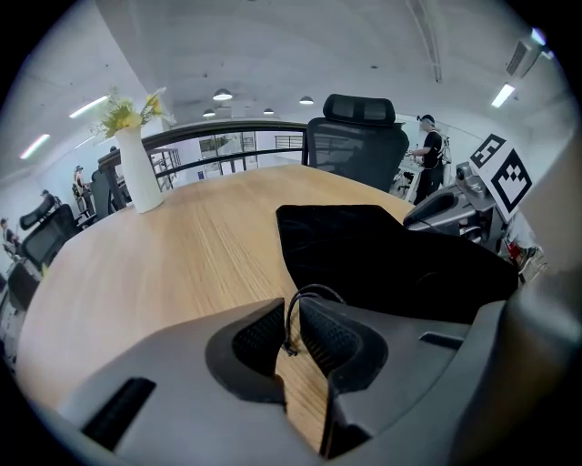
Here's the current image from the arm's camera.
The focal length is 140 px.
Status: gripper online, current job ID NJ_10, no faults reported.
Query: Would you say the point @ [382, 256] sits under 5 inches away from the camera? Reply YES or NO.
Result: NO
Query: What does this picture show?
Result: A gripper reaches over a wooden table with a black cloth-like item and a vase of flowers on it, in a bright room with office chairs and a few people in the background.
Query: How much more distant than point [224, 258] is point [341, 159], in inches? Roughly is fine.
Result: 19
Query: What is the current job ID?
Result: The current job ID is NJ_10.
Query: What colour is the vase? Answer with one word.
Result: White
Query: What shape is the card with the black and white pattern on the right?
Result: Flat and four-sided
